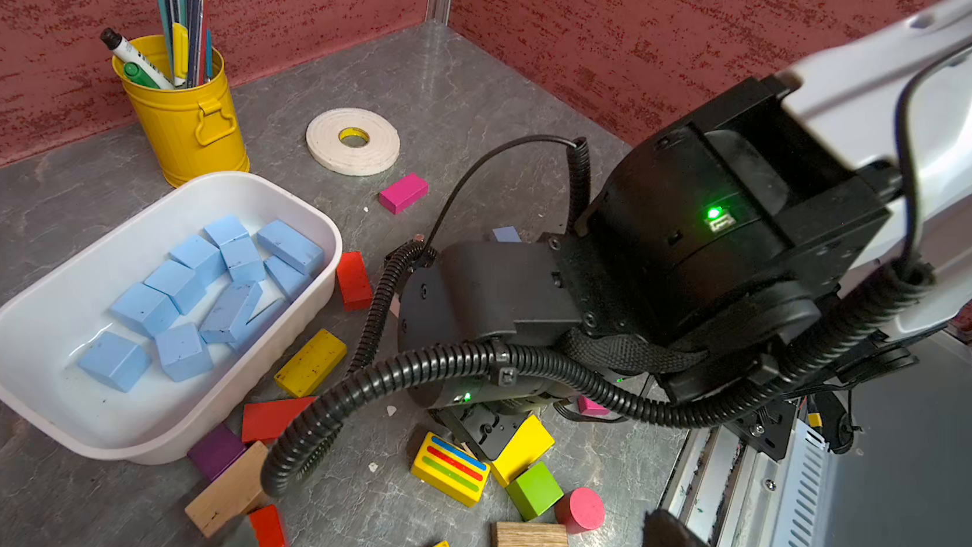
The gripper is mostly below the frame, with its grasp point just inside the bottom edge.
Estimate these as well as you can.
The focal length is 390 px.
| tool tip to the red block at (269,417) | 272 mm. |
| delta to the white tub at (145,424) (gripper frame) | 242 mm to the left, 131 mm down, 178 mm forward. |
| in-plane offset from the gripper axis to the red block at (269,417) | 147 mm to the left, 132 mm down. |
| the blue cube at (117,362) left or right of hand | Left. |
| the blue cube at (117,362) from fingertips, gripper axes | 258 mm to the left, 85 mm down, 193 mm forward. |
